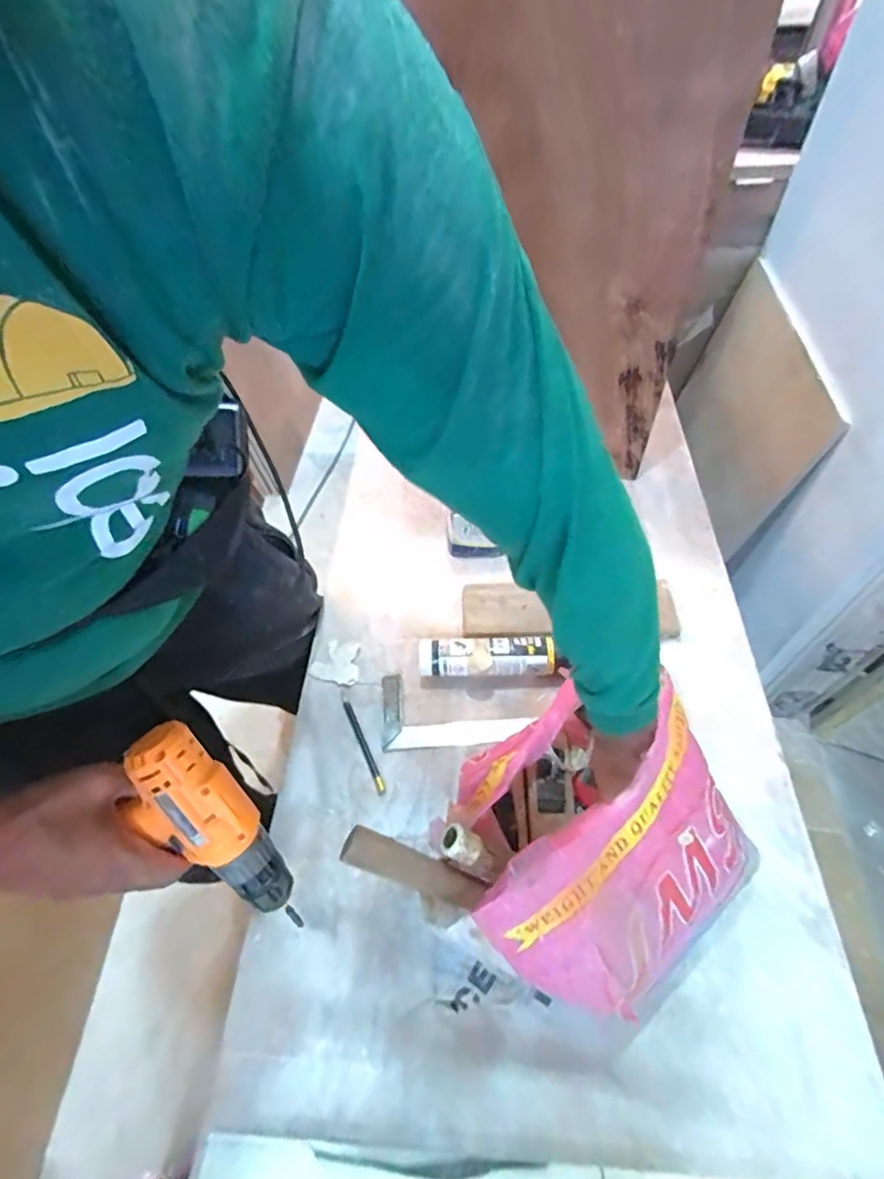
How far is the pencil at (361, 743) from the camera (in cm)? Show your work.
Edges: (342, 691), (384, 795)
Physical size across the view ≈ 14.5 cm
Size in the image = √((384 - 342)² + (795 - 691)²) = 112 px
Focal length ≈ 540 px
Distance = focal length · physical size / size in the image = 540 · 14.5 / 112 = 69.9 cm
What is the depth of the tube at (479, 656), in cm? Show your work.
Edges: (418, 659), (556, 655)
Physical size across the view ≈ 18.9 cm
Size in the image = √((556 - 418)² + (659 - 655)²) = 138 px
Distance = focal length · physical size / size in the image = 540 · 18.9 / 138 = 74.0 cm
